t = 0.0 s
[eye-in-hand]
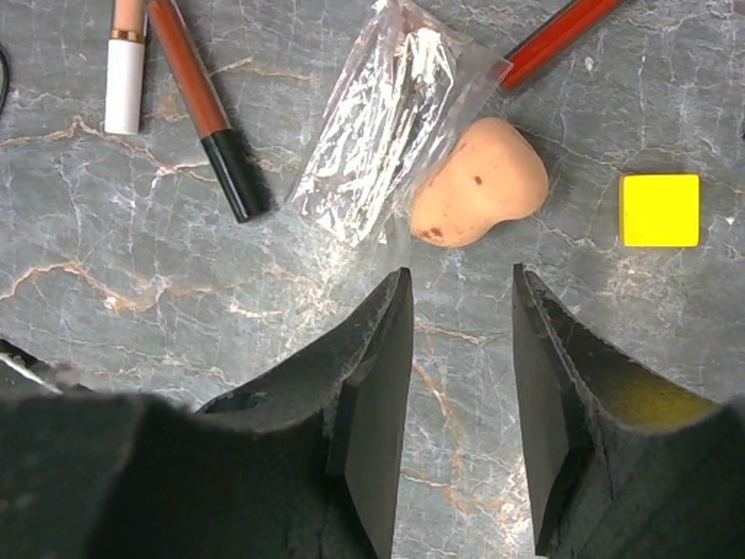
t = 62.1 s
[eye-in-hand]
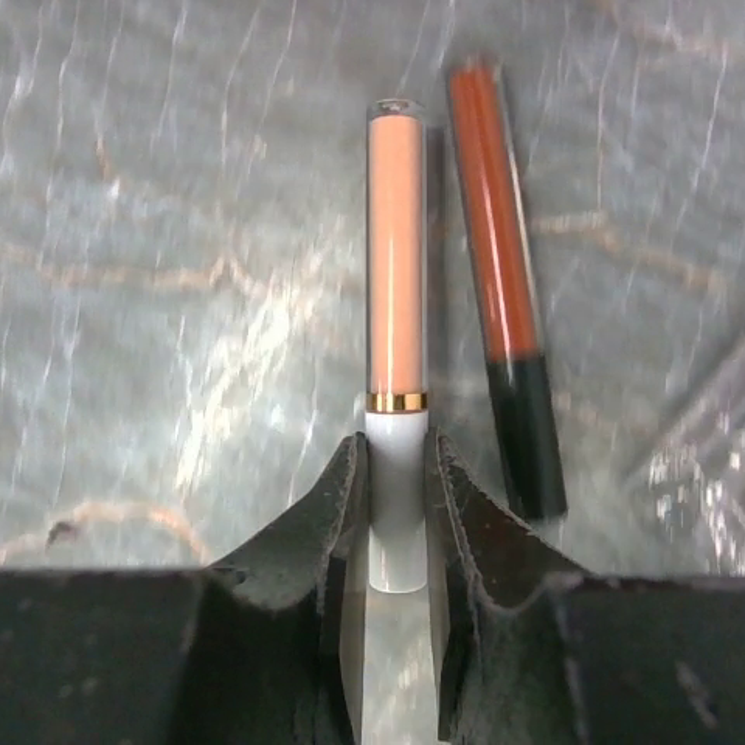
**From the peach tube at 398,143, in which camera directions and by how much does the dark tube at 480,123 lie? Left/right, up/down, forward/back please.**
1.8 centimetres to the right, 0.7 centimetres up, 0.7 centimetres forward

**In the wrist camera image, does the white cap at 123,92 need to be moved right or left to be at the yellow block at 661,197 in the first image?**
Right

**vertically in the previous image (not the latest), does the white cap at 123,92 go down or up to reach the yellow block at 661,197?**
Down

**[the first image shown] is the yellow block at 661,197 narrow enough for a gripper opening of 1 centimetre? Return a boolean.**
False

